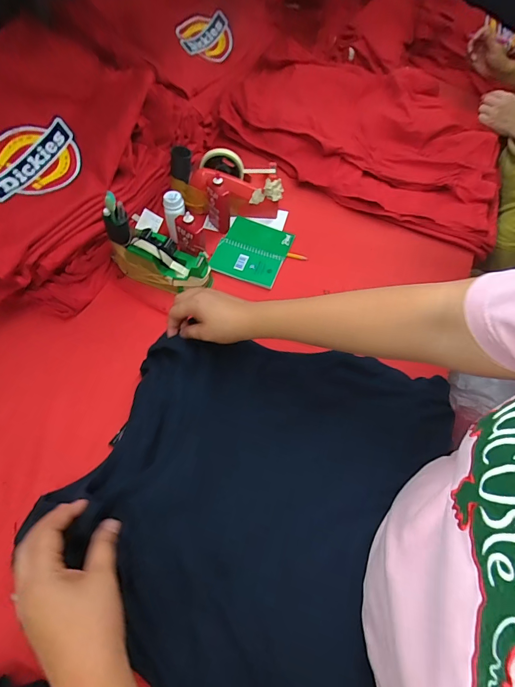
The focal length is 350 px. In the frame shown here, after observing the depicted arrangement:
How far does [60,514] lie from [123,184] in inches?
22.87

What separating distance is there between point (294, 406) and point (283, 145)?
0.647 meters

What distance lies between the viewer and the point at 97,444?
56.3 cm

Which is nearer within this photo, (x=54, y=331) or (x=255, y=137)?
(x=54, y=331)

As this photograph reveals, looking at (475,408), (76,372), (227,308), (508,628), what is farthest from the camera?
(475,408)

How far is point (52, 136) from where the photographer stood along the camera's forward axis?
2.152 feet

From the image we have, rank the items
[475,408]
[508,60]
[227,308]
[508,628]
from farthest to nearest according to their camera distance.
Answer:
1. [508,60]
2. [475,408]
3. [227,308]
4. [508,628]

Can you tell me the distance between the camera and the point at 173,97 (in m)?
0.671

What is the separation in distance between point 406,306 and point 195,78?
74.5 centimetres

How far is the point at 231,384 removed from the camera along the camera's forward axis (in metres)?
0.525

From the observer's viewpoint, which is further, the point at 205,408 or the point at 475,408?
the point at 475,408

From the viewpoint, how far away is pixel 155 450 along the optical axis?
482 millimetres

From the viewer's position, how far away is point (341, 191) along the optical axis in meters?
0.794

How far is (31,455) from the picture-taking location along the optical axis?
1.728 ft

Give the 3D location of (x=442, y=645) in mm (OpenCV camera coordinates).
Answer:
(112, 183, 212)

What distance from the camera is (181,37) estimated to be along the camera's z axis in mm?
881

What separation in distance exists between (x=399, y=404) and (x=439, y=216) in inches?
19.25

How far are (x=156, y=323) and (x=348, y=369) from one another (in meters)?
0.345

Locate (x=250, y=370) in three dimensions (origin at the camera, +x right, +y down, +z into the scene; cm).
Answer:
(-1.1, 4.1, 53.4)

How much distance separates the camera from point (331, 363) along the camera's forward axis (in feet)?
1.819

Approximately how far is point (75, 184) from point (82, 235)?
4.53 inches

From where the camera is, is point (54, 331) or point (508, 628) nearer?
point (508, 628)

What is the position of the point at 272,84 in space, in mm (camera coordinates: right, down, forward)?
(37, -625, 844)
